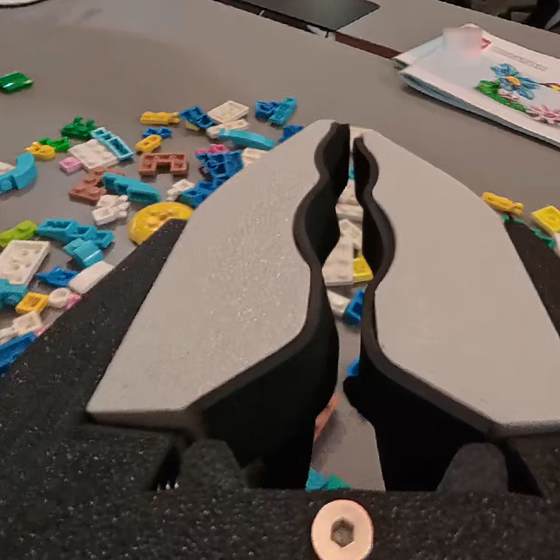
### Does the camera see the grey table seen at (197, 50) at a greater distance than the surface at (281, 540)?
Yes

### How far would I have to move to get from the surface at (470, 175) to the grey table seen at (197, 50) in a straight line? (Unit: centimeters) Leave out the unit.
23.6

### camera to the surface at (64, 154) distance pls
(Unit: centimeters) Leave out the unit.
29.6

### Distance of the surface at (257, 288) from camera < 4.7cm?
No

